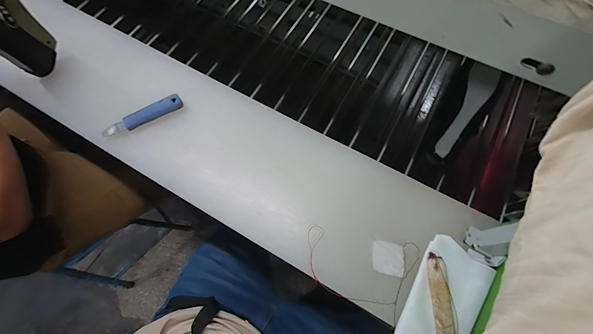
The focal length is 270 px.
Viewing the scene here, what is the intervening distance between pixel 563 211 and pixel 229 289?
0.555 metres

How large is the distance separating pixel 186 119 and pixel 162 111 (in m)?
0.045

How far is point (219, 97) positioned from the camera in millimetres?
565

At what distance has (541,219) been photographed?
17.8 centimetres

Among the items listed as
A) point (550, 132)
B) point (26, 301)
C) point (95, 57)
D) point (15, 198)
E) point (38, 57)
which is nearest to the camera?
point (550, 132)

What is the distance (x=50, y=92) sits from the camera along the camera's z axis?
58.0 centimetres

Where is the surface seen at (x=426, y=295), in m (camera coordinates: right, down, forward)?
(0.199, 0.196, 0.413)

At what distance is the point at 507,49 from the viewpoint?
10.41 inches

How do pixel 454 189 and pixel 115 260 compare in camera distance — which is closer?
pixel 454 189

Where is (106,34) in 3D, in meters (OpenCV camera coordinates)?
(-0.438, -0.307, 0.624)

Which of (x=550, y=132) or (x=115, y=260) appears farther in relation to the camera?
(x=115, y=260)

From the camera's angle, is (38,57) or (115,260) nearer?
(38,57)

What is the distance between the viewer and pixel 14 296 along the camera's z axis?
1012 millimetres

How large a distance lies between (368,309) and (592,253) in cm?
32.4

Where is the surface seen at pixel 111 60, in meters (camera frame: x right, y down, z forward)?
(-0.417, -0.240, 0.611)

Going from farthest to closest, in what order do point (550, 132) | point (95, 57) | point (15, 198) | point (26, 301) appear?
point (26, 301) > point (95, 57) > point (15, 198) > point (550, 132)

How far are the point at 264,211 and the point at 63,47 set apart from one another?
585 millimetres

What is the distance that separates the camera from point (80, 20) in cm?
63.4

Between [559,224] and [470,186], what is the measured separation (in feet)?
1.355

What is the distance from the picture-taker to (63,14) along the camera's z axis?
2.119 feet

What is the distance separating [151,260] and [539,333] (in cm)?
129.1

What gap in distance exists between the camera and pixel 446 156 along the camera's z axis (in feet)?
1.746

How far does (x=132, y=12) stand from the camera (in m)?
0.727
